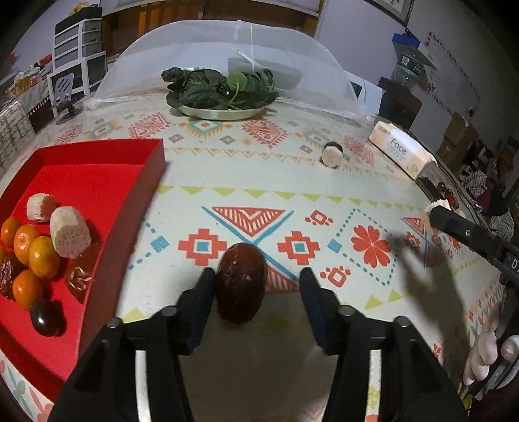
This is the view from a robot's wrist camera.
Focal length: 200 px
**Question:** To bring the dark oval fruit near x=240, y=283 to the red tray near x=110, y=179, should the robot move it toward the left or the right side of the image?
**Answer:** left

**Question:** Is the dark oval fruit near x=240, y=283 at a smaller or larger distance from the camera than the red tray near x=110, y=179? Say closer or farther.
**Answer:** closer

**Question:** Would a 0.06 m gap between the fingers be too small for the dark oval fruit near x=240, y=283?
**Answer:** Nope

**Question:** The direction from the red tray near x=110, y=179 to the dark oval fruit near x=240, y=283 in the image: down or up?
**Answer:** down

